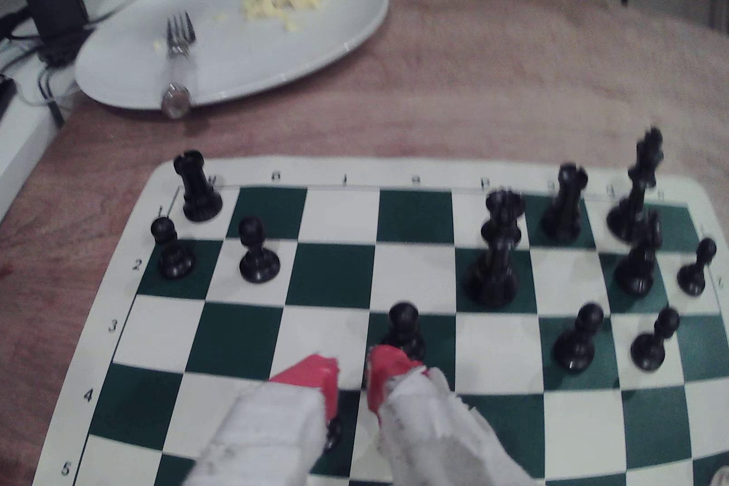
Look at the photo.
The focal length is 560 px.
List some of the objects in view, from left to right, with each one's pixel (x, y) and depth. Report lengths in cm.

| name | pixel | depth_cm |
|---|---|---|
| white plate | [123, 63] | 39.7 |
| silver fork | [176, 101] | 30.1 |
| black chess pawn | [176, 261] | 25.6 |
| black chess pawn | [203, 203] | 27.6 |
| black chess pawn | [260, 264] | 24.8 |
| black chess pawn | [404, 334] | 20.6 |
| black chess pawn | [492, 281] | 22.2 |
| black chess pawn | [560, 222] | 24.2 |
| black chess pawn | [573, 350] | 19.9 |
| green and white chessboard | [581, 380] | 19.8 |
| black chess pawn | [627, 221] | 23.7 |
| black chess pawn | [634, 274] | 21.6 |
| black chess pawn | [647, 350] | 19.5 |
| black chess pawn | [690, 278] | 21.3 |

